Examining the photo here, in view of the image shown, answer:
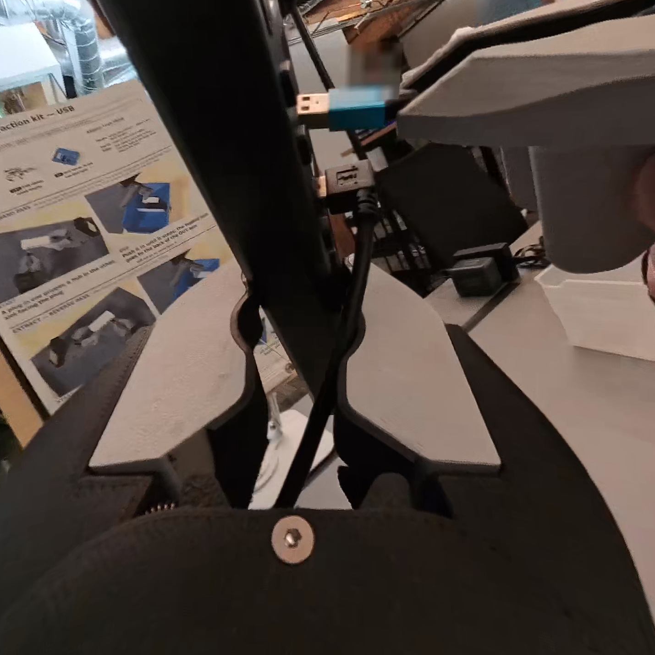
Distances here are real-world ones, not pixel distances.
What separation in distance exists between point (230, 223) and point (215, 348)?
29mm

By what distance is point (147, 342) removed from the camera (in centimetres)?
8.7

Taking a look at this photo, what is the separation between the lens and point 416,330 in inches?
3.68

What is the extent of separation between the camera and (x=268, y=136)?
6.8 cm

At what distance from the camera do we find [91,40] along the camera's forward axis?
2148 mm

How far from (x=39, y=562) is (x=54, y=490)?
10 mm

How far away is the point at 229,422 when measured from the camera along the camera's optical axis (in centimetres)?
7.1

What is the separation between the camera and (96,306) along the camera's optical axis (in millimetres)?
405

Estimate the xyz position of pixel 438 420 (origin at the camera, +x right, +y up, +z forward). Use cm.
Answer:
(2.1, -1.7, 7.4)

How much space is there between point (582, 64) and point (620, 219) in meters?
0.040

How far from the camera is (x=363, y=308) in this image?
100 millimetres

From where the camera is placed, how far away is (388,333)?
9.2cm

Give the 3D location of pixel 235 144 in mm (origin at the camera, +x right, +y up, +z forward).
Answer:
(-18, 37, 68)

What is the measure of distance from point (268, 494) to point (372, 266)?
0.450 meters

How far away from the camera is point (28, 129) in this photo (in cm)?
39.7

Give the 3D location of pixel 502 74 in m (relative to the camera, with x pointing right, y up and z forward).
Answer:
(0.036, 0.053, 0.073)

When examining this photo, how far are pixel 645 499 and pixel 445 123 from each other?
0.359m

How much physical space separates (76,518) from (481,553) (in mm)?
58
